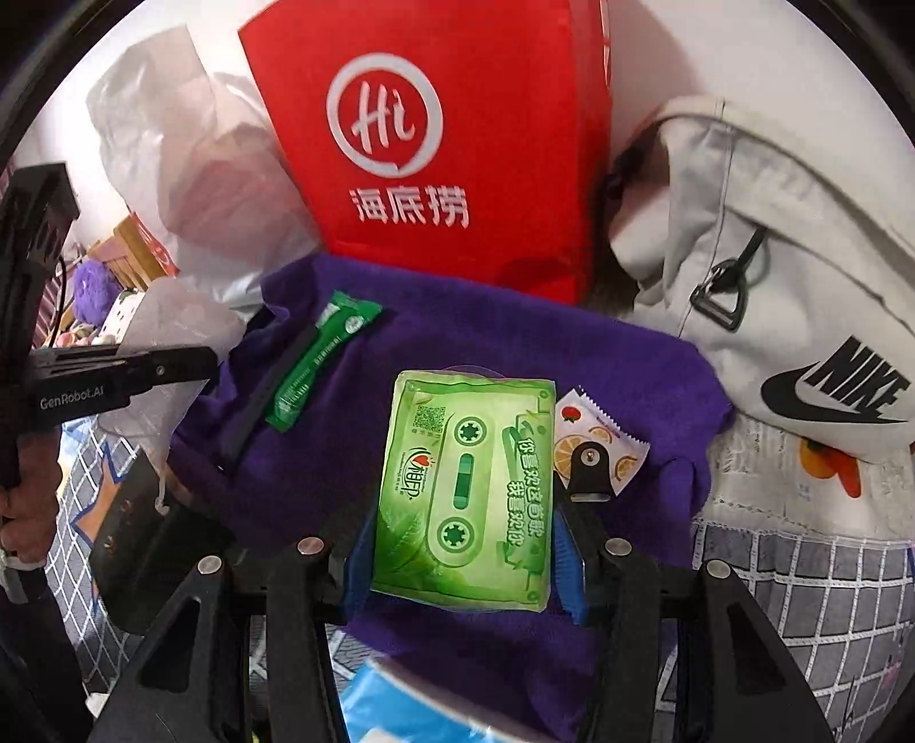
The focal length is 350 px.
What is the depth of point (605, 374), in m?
0.20
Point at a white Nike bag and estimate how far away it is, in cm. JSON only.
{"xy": [719, 192], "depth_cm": 12.6}
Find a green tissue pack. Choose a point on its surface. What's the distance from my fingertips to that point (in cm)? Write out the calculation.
Where the fingertips would meet: pixel (467, 486), depth: about 12.9 cm
Green tissue pack: pixel (465, 504), depth: about 9.6 cm
Ahead = object depth - fingertip depth = 9.6 - 12.9 = -3.3 cm
Right of the fingertips: about -0.1 cm
Down from the fingertips: about -0.4 cm
Total distance = sqrt(ahead^2 + right^2 + down^2) = sqrt((-3.3)^2 + (-0.1)^2 + (-0.4)^2) = 3.3 cm
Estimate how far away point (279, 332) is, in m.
0.26
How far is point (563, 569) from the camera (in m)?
0.08
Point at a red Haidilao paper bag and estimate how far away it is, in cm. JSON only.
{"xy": [443, 135], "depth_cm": 15.7}
